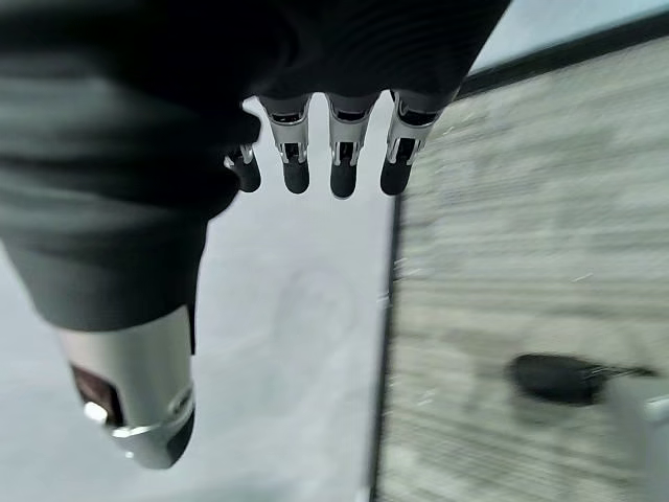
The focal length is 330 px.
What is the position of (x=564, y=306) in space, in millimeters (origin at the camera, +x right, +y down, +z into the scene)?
(392, 63, 532)

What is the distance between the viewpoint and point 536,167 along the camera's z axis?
1.935 ft

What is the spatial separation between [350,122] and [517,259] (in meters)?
0.554

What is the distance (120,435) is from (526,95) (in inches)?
31.04

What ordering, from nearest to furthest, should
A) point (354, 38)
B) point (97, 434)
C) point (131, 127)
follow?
point (131, 127), point (354, 38), point (97, 434)

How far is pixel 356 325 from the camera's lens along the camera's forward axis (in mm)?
513

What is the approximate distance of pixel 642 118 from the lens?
1.673 ft

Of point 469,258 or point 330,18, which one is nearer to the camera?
point 330,18

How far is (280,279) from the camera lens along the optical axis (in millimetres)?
381

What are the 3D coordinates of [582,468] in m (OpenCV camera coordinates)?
(0.386, 0.296, 0.483)

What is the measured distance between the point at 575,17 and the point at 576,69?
0.084 metres

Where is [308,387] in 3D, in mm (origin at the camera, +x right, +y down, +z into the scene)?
(-15, 154, 422)

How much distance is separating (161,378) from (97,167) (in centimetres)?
4.9

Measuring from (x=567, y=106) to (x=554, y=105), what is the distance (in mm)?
20

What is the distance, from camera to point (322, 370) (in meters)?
0.444

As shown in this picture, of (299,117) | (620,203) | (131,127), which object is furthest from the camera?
(620,203)

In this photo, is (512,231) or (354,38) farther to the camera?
(512,231)

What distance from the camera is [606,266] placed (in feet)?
1.662

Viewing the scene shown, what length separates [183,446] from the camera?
0.312 feet

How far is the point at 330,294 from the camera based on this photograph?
1.503 ft

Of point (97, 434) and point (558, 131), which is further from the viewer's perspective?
point (558, 131)

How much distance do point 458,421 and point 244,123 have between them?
26.15 inches

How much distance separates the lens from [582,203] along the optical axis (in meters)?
0.539
